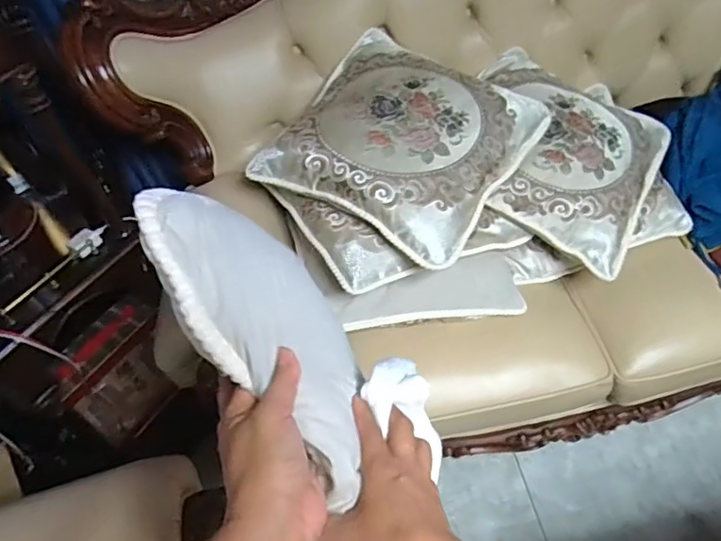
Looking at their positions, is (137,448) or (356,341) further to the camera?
(137,448)

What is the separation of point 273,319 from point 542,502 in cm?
123.3

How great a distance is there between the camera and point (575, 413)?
1.217m

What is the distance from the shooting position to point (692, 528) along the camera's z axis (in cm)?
129.0

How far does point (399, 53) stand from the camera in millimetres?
1140

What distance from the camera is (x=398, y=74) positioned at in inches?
43.55

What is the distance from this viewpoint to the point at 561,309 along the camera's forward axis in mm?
1201

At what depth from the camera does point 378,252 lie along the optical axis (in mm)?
1017

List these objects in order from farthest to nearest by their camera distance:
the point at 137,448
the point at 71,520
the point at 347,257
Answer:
the point at 137,448
the point at 347,257
the point at 71,520

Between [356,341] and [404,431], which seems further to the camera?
[356,341]

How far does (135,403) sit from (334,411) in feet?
3.829

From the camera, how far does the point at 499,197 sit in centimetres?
109.2

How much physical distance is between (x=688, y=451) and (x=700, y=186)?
70.0 cm

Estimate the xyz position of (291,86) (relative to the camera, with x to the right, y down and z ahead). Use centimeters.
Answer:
(-15.3, -41.2, 124.8)

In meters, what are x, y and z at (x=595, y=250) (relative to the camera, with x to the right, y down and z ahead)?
(0.461, -0.040, 1.078)

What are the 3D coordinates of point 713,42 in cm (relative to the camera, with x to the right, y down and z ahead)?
(84.1, -54.1, 129.3)

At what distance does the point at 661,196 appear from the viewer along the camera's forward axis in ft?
3.783

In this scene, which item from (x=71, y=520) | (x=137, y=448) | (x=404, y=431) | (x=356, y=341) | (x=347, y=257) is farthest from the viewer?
(x=137, y=448)

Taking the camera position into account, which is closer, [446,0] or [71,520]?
[71,520]

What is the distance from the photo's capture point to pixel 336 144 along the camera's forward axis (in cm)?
102.4

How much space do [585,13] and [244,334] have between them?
123.6 centimetres

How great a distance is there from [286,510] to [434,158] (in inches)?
30.15

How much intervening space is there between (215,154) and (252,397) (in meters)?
0.954
